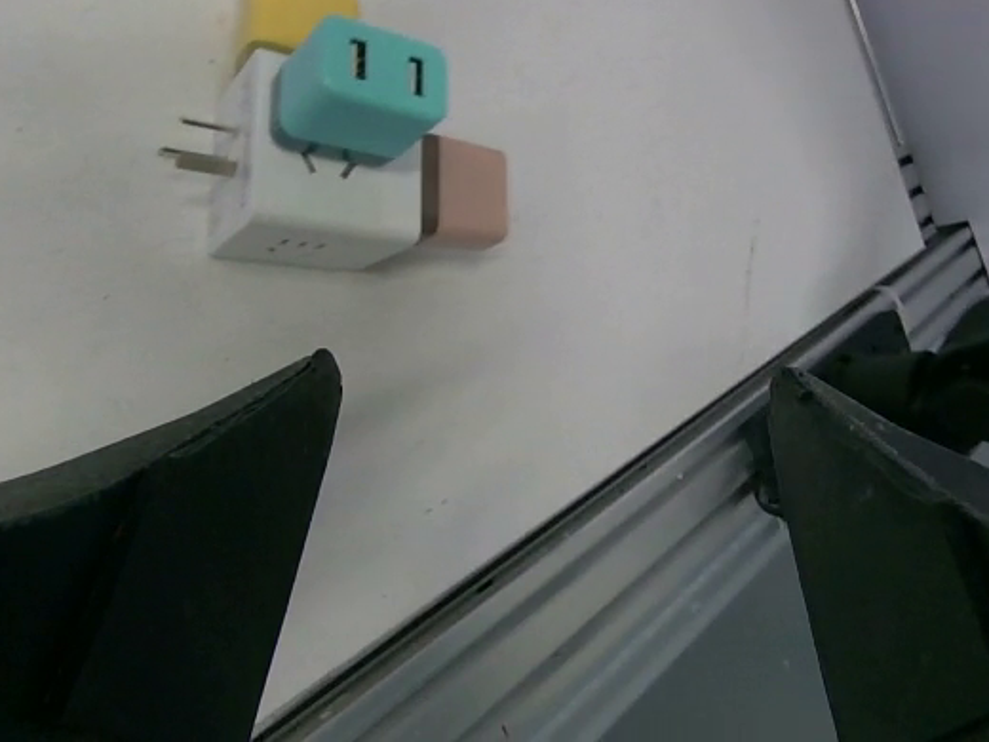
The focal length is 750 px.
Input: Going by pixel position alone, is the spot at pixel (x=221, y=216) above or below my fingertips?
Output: In the picture, the spot at pixel (x=221, y=216) is above the fingertips.
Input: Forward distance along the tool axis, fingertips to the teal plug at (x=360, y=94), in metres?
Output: 0.095 metres in the pointing direction.
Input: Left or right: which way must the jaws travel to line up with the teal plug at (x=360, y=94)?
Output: Left, I think.
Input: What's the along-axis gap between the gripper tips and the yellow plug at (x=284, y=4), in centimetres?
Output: Estimated 17.1 centimetres.
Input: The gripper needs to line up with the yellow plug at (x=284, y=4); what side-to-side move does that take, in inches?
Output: 4.2 inches to the left to line up with the yellow plug at (x=284, y=4).
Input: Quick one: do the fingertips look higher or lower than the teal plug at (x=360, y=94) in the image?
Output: The fingertips are lower in the image.
